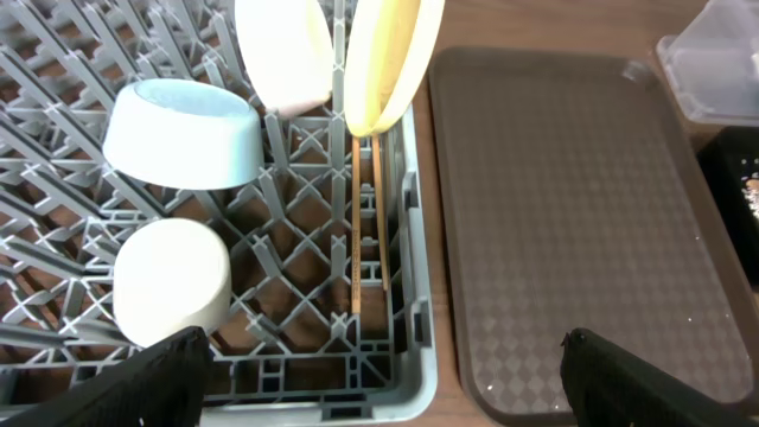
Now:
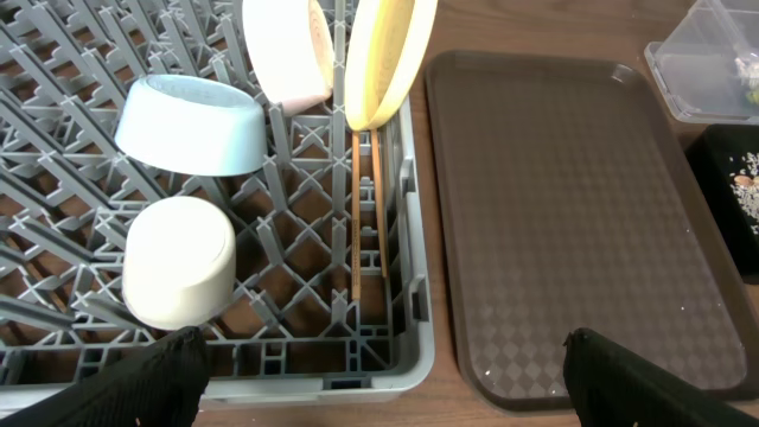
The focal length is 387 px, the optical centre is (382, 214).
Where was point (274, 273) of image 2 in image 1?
[272, 285]
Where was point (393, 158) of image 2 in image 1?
[394, 166]
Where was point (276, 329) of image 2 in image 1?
[274, 344]
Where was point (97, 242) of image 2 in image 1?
[88, 255]
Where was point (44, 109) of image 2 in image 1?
[30, 112]
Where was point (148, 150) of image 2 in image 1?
[138, 163]
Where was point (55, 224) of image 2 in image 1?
[43, 236]
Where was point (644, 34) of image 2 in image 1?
[657, 28]
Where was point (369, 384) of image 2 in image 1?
[369, 414]
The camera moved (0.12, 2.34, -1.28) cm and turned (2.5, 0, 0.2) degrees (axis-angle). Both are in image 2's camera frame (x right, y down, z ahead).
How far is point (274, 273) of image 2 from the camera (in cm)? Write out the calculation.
Match in image 1: (272, 285)
Lens distortion: small
Corrected for the turn = (272, 285) rotated by (-2.5, 0, -0.2) degrees = (271, 303)
Shift in y = 303 - 273 = 30 px
Pixels from centre = 303 - 214 = 89 px
Depth = (focal length * move down - pixels from centre * move ahead) / shift = (387 * 2.34 - 89 * (-1.28)) / 30 = (905.58 - (-113.92)) / 30 = 1019.5 / 30 = 34.0 cm
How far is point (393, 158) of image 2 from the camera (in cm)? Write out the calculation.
Match in image 1: (394, 166)
Lens distortion: small
Corrected for the turn = (394, 166) rotated by (-2.5, 0, -0.2) degrees = (394, 183)
Shift in y = 183 - 158 = 25 px
Pixels from centre = 183 - 214 = -31 px
Depth = (focal length * move down - pixels from centre * move ahead) / shift = (387 * 2.34 - (-31) * (-1.28)) / 25 = (905.58 - 39.68) / 25 = 865.9 / 25 = 34.6 cm
